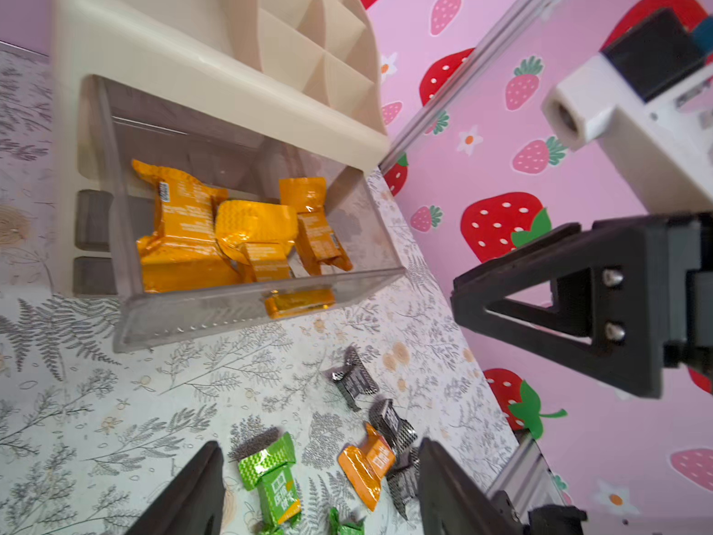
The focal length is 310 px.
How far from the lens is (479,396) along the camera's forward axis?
0.62 m

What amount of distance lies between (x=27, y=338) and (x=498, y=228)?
2.599ft

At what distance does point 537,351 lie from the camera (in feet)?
0.47

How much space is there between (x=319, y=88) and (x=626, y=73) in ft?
0.55

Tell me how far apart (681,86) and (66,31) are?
0.788 feet

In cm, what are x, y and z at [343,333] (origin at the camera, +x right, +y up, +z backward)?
(-2.2, -9.5, -46.1)

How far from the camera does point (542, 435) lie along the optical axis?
686mm

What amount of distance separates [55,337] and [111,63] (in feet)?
0.78

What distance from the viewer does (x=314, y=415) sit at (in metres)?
0.36

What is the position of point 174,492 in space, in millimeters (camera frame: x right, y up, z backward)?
(-44, -51, -69)

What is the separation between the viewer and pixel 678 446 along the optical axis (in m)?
0.56

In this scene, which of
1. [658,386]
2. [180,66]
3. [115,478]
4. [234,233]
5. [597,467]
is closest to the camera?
[658,386]

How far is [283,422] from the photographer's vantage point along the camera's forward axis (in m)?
0.34

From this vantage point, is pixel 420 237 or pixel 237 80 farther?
pixel 420 237

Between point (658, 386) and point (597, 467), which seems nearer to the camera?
point (658, 386)

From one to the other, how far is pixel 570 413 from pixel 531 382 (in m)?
0.08

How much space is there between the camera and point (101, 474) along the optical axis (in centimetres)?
21.9

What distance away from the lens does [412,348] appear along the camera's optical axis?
21.71 inches

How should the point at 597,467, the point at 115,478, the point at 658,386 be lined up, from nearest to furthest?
the point at 658,386, the point at 115,478, the point at 597,467

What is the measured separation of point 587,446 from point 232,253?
76.8 cm

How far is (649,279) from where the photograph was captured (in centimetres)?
11.3

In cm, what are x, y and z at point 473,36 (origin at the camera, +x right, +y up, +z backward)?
(24.4, 46.2, -70.1)

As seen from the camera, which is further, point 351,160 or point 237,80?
point 351,160
